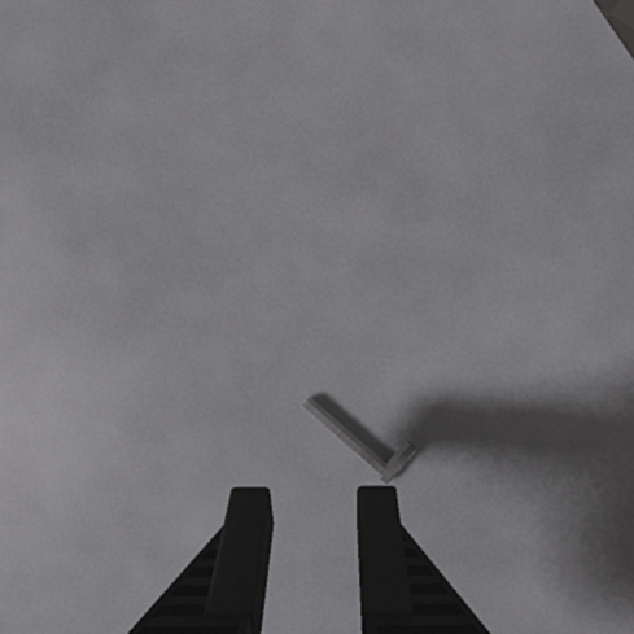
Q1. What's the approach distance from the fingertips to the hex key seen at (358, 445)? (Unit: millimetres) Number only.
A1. 24

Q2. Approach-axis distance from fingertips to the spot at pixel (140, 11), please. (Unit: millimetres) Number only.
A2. 98

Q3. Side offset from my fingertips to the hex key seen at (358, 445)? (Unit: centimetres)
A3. right by 1.2

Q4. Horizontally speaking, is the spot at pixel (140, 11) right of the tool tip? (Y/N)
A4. N.

